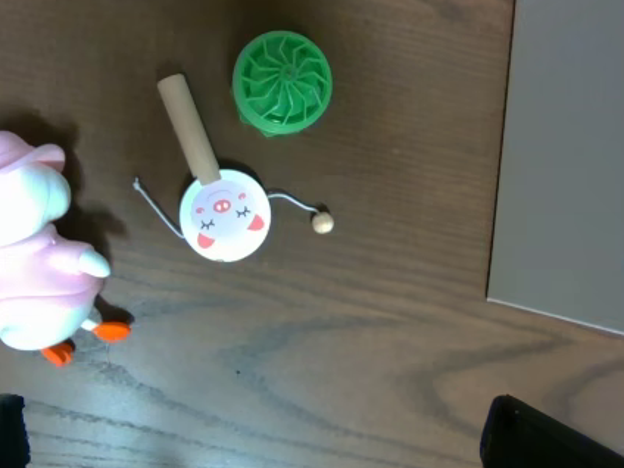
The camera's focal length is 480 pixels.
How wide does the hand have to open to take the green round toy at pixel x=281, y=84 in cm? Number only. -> 5.1
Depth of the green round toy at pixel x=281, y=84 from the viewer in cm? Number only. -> 23.9
